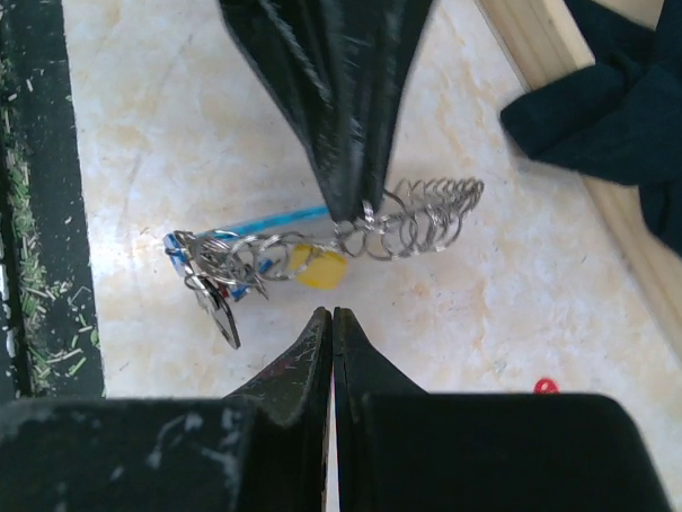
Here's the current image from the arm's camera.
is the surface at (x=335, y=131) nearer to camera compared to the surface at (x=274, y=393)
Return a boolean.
false
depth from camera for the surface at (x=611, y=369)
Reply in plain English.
Roughly 0.363 meters from the viewpoint.
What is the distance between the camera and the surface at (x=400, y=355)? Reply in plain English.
0.309 meters from the camera.
